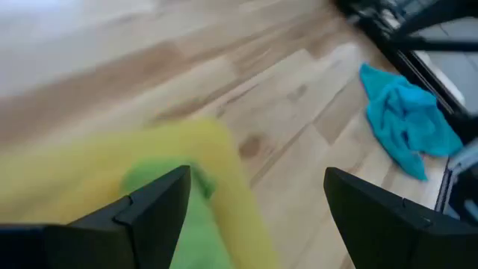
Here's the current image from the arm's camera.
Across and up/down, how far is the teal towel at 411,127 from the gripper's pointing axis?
Right 10.0 inches, down 2.3 inches.
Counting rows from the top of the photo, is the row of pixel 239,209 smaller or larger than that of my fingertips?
Larger.
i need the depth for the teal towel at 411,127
~14.7 inches.
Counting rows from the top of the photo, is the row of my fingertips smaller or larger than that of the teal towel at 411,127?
Larger.
